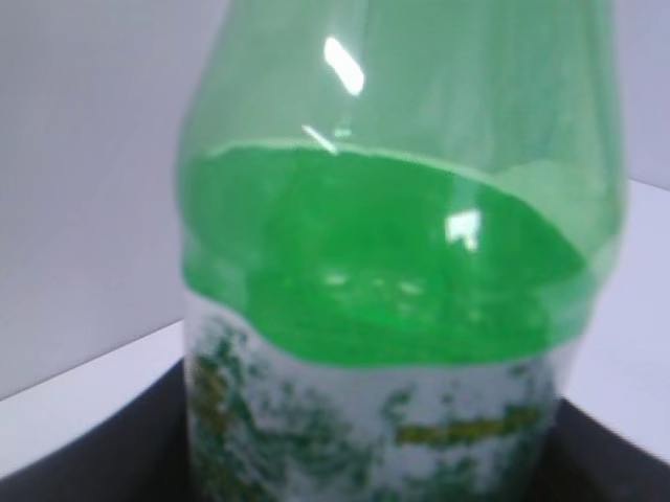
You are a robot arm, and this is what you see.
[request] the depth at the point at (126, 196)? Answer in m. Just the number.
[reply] 0.238
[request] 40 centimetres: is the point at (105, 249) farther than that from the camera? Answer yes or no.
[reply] no
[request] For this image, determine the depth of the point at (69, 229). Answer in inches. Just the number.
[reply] 8.8
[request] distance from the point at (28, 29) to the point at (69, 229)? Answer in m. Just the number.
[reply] 0.082
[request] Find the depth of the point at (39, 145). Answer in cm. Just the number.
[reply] 20.2
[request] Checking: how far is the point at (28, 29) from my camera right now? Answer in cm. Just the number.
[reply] 18.4
